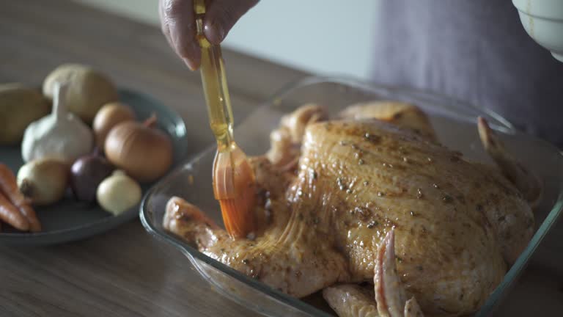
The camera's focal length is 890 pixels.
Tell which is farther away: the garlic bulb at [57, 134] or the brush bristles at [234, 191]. the garlic bulb
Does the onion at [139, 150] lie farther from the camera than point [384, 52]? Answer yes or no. no
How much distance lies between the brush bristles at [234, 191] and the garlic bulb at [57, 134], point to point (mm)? 194 mm
